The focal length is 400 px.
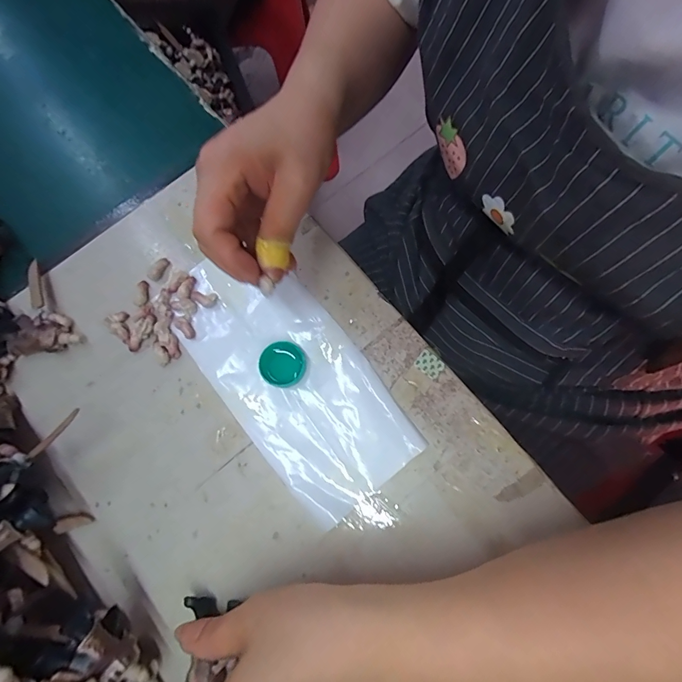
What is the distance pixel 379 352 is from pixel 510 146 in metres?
0.153

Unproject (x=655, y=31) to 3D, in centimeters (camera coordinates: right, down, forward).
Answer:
(13.1, -12.9, 16.6)

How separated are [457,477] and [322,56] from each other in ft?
0.955

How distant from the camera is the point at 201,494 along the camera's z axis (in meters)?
0.276

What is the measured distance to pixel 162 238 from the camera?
32.1cm

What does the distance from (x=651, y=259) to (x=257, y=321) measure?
242 millimetres

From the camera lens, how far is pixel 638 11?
167 millimetres

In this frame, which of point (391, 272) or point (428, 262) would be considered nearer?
point (428, 262)

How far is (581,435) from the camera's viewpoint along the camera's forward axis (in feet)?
1.220

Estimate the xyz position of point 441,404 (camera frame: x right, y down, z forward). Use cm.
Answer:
(7.1, 4.4, 28.0)

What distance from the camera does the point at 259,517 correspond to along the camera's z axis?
270mm

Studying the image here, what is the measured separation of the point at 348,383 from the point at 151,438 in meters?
0.148

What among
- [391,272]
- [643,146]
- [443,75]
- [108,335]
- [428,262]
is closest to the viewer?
[643,146]

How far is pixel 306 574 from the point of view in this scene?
25.9 cm

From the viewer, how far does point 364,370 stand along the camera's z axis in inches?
11.24

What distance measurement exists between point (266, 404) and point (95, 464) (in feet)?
0.428

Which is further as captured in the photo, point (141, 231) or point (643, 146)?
point (141, 231)

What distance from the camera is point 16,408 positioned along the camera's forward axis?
0.948ft

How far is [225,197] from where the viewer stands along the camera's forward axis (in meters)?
0.214

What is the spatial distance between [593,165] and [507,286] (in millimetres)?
174

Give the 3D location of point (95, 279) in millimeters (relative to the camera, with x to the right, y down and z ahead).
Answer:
(-196, -49, 317)

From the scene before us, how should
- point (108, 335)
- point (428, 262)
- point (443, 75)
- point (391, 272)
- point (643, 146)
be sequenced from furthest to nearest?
point (391, 272)
point (428, 262)
point (108, 335)
point (443, 75)
point (643, 146)

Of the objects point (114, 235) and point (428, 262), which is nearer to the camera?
point (114, 235)
